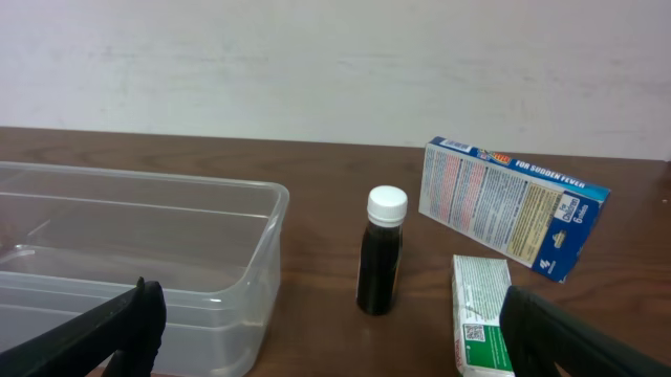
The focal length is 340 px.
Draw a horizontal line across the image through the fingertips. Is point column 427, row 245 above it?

Yes.

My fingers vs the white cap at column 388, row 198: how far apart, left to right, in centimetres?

4.0 cm to the right.

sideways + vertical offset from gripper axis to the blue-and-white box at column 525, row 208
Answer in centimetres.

18.6 cm to the right / 8.4 cm down.

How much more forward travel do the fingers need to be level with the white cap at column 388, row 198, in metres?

0.154 m.

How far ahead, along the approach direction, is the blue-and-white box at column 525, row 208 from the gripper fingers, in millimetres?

219 mm.

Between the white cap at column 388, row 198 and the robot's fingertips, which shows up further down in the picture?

The robot's fingertips.

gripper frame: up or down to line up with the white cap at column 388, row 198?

Down.

